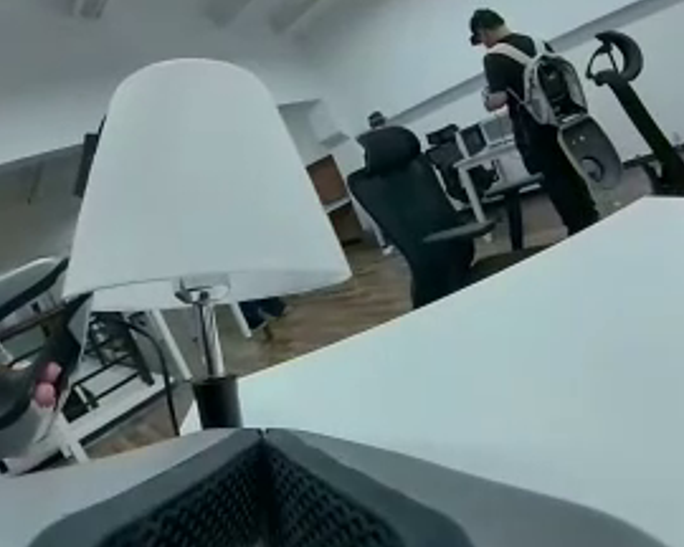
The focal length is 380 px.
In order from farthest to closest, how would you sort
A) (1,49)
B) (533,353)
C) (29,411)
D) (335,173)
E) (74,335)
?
(335,173) → (1,49) → (533,353) → (74,335) → (29,411)

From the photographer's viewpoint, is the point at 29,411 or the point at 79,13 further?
the point at 79,13

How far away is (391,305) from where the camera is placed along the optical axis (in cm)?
308.4

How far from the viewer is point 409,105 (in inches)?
169.99

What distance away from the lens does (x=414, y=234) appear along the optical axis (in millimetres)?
1457

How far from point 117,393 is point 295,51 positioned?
15.084ft

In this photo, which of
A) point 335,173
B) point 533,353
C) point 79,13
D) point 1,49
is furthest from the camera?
point 335,173

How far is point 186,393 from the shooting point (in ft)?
8.936

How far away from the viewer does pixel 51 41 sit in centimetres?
239.8

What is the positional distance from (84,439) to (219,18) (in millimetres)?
4520

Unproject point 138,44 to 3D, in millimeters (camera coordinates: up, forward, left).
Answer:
(2261, 3025, 1921)

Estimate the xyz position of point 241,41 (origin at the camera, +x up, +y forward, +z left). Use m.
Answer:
(2.766, 3.992, 1.105)

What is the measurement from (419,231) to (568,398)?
118.2cm

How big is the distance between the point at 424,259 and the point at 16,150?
10.033 feet

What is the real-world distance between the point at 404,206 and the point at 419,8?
349.0 cm

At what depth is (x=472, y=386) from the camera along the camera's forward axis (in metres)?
0.405

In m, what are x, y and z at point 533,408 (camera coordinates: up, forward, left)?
(-0.122, 0.336, -0.175)

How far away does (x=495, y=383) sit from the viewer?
39.3cm

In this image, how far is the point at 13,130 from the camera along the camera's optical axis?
2217 millimetres

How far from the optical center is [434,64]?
3936 mm

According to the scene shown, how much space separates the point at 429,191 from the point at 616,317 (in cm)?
125.6

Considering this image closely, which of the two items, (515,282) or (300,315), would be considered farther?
(300,315)

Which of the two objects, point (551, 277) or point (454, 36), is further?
point (454, 36)
